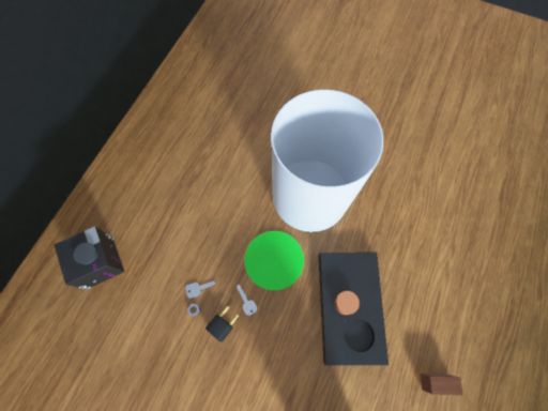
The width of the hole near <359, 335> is 0.04m.
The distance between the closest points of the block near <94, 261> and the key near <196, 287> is 0.10m.
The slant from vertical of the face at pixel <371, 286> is 90 deg.
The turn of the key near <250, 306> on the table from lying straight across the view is 61 deg.
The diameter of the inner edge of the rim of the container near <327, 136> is 0.13m.
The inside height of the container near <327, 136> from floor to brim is 0.19m.
